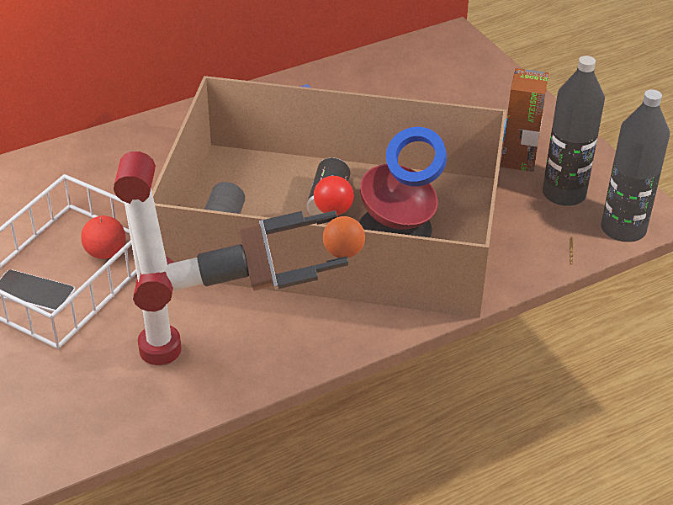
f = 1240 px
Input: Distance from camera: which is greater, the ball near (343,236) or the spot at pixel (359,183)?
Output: the spot at pixel (359,183)
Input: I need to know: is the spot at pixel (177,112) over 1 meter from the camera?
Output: yep
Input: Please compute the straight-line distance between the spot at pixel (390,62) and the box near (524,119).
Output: 0.5 meters
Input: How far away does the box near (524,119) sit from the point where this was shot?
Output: 2.4 meters
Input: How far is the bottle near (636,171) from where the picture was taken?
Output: 2.3 meters
